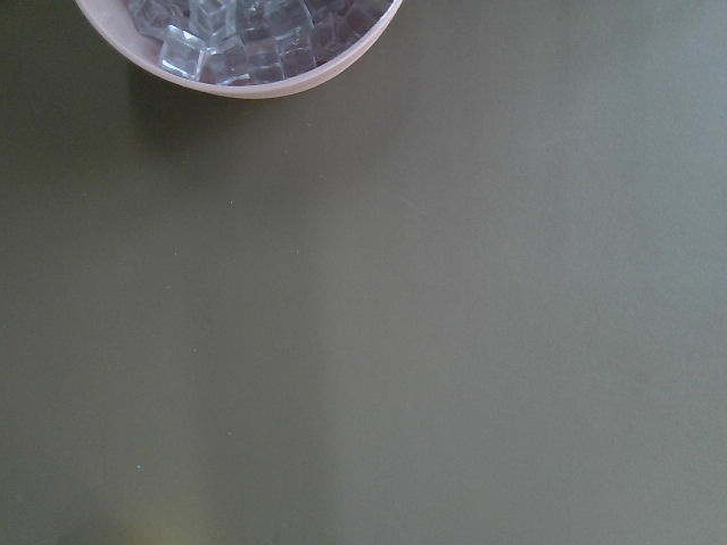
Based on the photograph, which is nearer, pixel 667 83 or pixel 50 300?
pixel 667 83

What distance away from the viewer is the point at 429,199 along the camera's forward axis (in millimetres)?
366

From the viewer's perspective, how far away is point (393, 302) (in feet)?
1.217

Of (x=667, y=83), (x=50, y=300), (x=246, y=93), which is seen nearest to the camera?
(x=246, y=93)

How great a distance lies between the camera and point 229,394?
14.93 inches

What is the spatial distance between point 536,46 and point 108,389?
0.387 meters

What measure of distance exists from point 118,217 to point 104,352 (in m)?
0.098

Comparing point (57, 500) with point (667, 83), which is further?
point (57, 500)

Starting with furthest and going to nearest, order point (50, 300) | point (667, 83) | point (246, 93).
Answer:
point (50, 300)
point (667, 83)
point (246, 93)

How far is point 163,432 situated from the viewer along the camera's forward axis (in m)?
0.383

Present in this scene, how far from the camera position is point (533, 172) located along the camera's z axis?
14.25 inches

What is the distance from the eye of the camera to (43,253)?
1.246ft

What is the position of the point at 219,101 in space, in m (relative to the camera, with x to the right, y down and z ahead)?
(-0.102, -0.120, 0.370)

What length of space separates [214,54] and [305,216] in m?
0.118

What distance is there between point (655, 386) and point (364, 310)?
21.0 cm

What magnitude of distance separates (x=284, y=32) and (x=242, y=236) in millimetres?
137

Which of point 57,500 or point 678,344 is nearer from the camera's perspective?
point 678,344

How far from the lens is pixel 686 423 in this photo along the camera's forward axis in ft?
1.201

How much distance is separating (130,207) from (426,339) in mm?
230

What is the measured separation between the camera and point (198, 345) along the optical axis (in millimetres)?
378

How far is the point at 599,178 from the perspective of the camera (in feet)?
1.182

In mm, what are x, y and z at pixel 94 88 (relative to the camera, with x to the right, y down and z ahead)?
(-190, -131, 372)

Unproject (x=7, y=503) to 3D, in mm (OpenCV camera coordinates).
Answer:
(-266, 172, 391)
